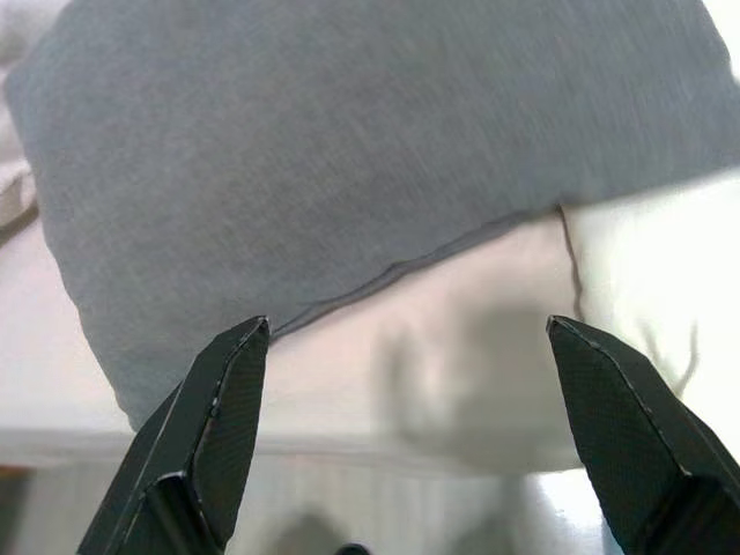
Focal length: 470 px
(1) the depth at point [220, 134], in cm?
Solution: About 20.6 cm from the camera.
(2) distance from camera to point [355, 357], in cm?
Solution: I'd say 28.6 cm.
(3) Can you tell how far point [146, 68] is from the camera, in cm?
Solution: Looks like 21.5 cm.
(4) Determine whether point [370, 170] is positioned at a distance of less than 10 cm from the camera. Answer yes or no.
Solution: No
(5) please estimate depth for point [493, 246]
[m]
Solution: 0.262 m or so.
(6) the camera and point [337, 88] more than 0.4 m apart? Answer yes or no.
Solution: No
